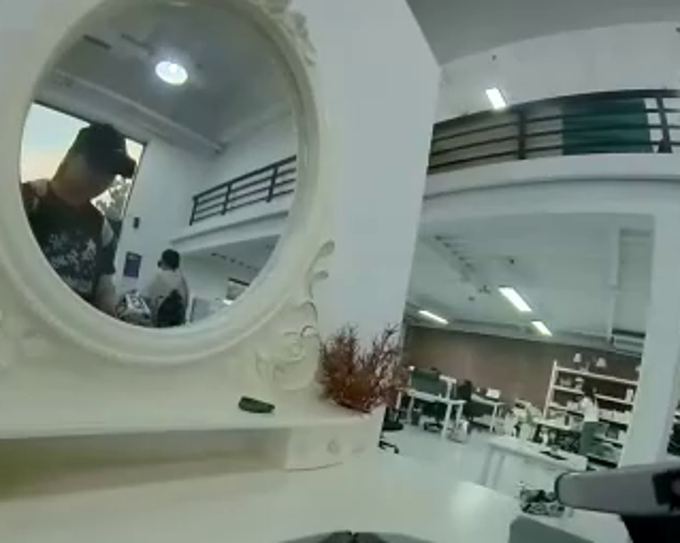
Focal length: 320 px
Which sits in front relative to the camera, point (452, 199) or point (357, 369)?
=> Point (357, 369).
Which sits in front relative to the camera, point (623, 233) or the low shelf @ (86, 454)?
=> The low shelf @ (86, 454).
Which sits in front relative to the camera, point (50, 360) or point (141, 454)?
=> Point (50, 360).
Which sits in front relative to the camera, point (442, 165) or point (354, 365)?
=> Point (354, 365).
